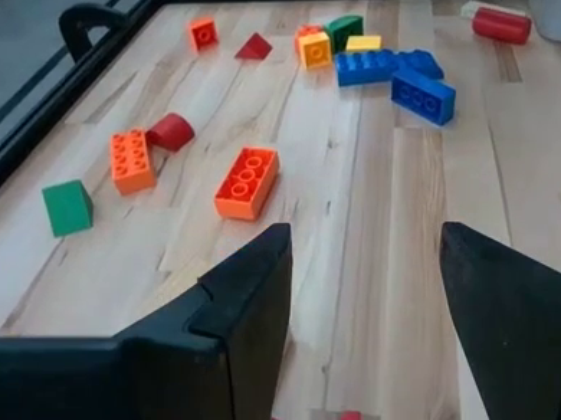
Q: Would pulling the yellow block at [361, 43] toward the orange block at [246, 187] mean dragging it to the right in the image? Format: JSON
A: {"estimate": "no"}
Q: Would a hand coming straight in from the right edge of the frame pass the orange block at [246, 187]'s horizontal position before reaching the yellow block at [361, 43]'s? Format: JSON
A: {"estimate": "no"}
